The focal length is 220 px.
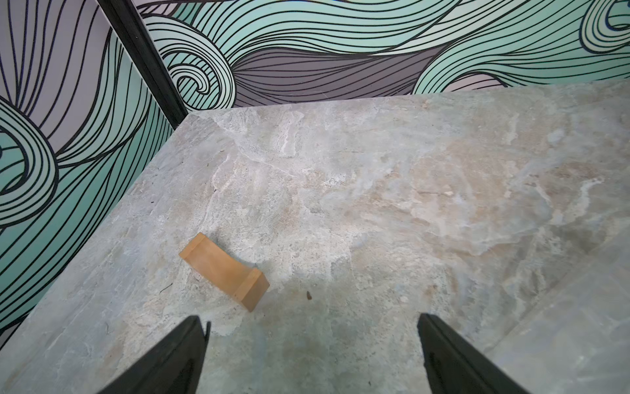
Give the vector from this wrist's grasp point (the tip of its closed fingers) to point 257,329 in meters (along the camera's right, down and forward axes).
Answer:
(-0.040, 0.039, 0.070)

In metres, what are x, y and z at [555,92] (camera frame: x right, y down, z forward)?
(0.358, -0.148, 0.322)

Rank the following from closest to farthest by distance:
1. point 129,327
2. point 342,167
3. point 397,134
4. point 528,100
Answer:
point 129,327
point 342,167
point 397,134
point 528,100

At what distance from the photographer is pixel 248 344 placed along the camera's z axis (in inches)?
6.26

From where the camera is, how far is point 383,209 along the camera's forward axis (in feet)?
0.734

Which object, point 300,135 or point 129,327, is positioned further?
point 300,135

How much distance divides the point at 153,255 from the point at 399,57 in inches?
16.77

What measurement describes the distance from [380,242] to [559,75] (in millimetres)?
443

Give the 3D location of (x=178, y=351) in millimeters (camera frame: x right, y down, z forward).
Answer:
(-46, 48, 76)

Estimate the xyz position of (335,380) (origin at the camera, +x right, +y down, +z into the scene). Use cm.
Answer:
(1.6, 10.8, 14.2)

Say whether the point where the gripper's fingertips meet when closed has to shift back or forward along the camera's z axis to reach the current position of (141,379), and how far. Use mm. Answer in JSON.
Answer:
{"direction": "back", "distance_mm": 34}

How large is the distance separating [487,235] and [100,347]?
327 millimetres

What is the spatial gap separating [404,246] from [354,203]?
63 millimetres

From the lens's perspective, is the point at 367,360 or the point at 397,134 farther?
the point at 397,134

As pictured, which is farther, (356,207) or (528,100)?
(528,100)

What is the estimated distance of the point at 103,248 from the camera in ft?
0.751

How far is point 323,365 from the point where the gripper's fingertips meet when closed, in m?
0.074

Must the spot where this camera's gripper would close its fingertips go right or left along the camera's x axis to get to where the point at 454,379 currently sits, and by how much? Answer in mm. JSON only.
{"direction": "right", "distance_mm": 47}

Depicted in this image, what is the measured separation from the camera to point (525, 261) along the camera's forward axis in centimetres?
17.7

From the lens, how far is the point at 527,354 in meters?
0.141

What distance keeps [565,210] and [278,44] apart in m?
0.403

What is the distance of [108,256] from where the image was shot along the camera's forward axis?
0.727ft

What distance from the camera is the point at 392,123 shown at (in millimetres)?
316

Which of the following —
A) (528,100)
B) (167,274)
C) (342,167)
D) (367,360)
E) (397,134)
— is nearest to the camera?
(367,360)

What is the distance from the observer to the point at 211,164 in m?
0.300

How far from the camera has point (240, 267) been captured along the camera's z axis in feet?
0.613

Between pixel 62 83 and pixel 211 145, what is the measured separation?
6.63 inches
